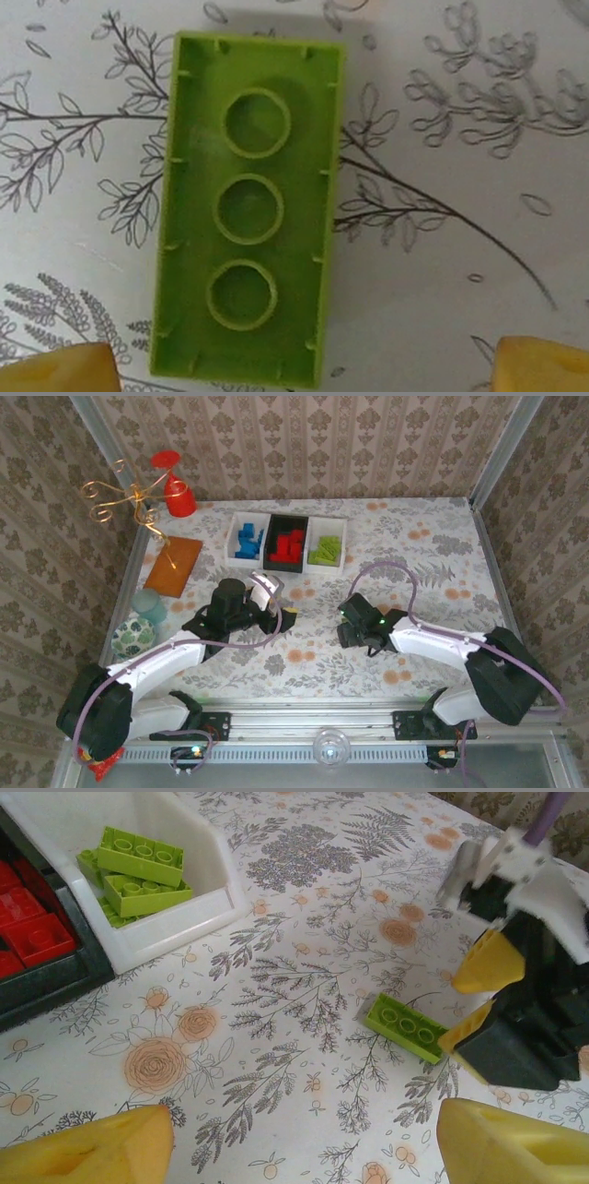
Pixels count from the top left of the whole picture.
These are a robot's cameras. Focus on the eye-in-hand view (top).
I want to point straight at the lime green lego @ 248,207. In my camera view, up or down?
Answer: up
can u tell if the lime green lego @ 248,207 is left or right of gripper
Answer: left
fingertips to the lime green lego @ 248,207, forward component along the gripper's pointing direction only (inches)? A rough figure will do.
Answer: 1 inch
